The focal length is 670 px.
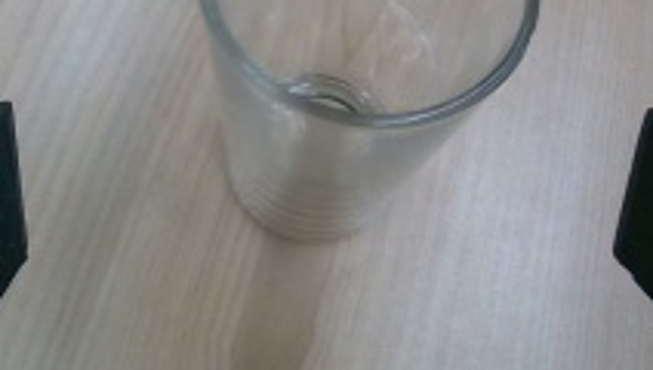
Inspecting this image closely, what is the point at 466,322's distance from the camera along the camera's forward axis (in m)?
0.22

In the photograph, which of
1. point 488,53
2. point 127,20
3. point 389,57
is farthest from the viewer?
point 127,20

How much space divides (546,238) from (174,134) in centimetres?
12.7

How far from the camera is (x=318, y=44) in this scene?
20.5 cm

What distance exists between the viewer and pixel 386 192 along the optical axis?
176 mm

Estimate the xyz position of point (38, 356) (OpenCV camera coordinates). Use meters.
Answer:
(-0.086, 0.051, 0.198)

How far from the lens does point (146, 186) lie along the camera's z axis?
8.48 inches

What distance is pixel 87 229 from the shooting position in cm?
21.0

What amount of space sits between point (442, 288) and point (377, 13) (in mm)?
90

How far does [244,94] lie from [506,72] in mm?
47

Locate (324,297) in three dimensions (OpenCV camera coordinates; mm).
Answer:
(-1, 34, 214)

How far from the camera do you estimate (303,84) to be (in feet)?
0.73

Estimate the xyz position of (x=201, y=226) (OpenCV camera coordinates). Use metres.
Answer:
(-0.040, 0.013, 0.214)

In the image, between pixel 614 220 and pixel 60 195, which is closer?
pixel 60 195

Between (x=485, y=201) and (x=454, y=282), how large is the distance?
1.14 inches

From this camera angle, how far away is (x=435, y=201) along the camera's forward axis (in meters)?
0.23

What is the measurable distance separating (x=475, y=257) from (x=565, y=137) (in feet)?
0.18

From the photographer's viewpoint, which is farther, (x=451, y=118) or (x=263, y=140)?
(x=263, y=140)

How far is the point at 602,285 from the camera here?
0.23 meters

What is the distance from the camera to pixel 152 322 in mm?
205

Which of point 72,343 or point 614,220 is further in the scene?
point 614,220

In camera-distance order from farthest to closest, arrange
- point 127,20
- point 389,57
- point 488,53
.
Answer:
1. point 127,20
2. point 389,57
3. point 488,53

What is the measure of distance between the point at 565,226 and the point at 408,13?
97 millimetres
